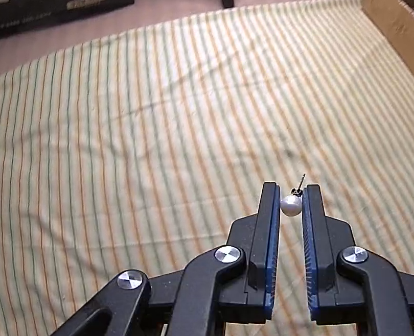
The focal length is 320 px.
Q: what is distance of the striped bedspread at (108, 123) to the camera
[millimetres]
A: 245 mm
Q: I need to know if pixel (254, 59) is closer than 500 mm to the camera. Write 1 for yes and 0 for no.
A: 1
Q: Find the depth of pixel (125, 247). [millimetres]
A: 201 mm
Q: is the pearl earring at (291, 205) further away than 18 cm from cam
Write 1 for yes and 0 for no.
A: 0
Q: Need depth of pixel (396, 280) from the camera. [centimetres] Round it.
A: 7 cm
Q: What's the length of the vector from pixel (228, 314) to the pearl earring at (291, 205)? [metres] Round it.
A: 0.05 m
